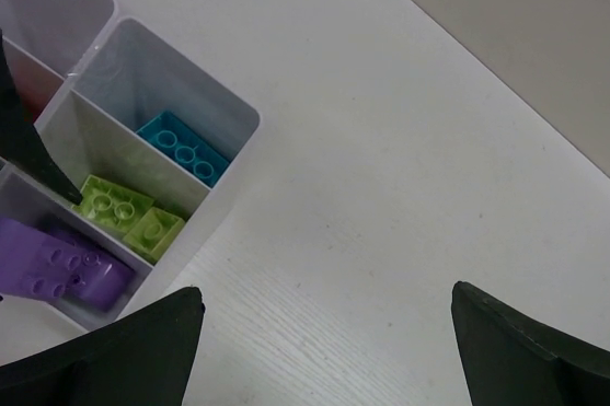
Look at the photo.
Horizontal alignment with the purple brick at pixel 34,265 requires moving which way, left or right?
Left

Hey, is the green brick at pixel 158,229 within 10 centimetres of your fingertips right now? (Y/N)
N

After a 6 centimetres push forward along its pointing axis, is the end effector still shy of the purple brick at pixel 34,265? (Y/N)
N

